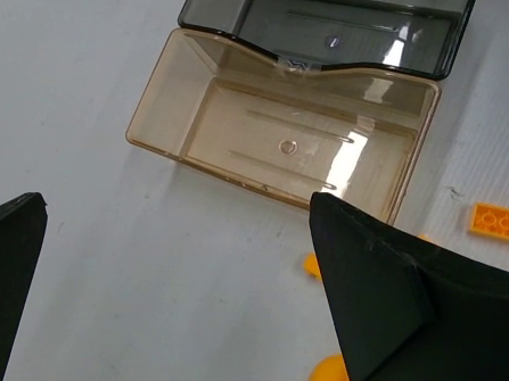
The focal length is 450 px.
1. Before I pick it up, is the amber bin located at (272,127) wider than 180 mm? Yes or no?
no
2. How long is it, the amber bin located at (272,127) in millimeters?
167
